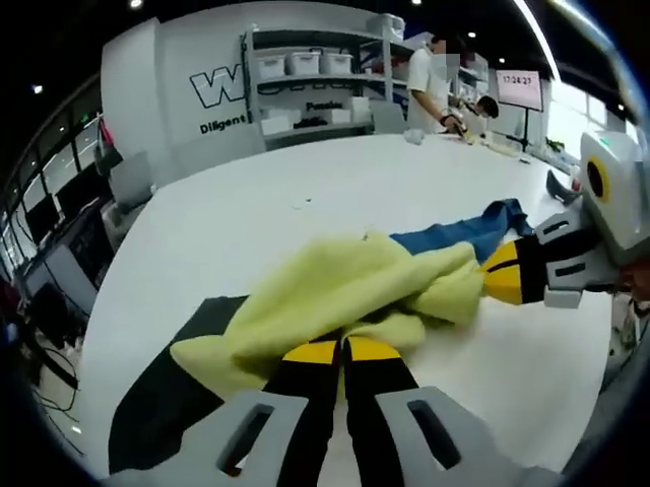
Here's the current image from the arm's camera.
Query: How far from the camera would you say the spot at pixel (257, 71) is?
(a) 6.4 feet (b) 4.6 feet (c) 9.0 feet
Result: b
Query: is the spot at pixel (475, 350) further away than 1 foot from cam
(a) Yes (b) No
Result: b
Query: How much is the distance from the spot at pixel (257, 71) to the spot at pixel (188, 111)?
(a) 3.0 feet (b) 5.0 feet
Result: a
